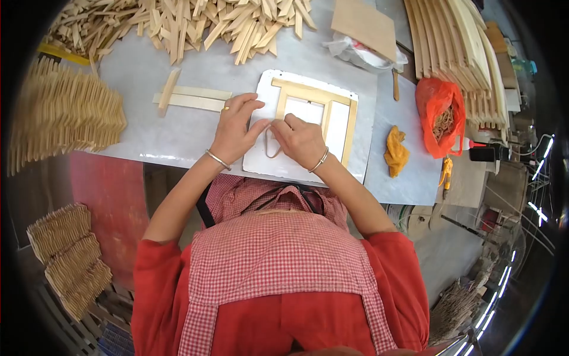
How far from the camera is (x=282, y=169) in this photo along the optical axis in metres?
0.38

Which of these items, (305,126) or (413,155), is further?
(413,155)

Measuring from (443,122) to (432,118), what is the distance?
11.4 centimetres

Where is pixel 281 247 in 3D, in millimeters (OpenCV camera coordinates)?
(-4, 80, 197)

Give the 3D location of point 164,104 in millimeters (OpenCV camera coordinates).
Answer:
(-250, -149, 293)

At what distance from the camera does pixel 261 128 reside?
311 mm

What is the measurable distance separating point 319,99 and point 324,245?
295 mm

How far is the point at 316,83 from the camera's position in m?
0.36

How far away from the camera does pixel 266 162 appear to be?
372 mm

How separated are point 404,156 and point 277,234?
397 mm

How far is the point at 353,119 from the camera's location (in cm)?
38.7

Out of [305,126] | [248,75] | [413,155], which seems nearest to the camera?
[305,126]

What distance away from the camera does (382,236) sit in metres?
0.26

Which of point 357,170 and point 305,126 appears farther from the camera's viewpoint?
point 357,170

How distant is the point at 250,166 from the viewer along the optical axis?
1.211 feet

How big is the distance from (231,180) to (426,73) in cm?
65.1

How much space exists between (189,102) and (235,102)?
11.5cm

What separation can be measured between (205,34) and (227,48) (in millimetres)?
71

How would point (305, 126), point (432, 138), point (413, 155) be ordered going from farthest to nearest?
point (413, 155)
point (432, 138)
point (305, 126)

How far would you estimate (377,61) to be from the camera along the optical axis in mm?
328

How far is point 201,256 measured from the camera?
0.632 ft

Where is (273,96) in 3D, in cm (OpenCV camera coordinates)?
(-2.3, -16.2, 34.2)

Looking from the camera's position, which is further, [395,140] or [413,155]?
[413,155]
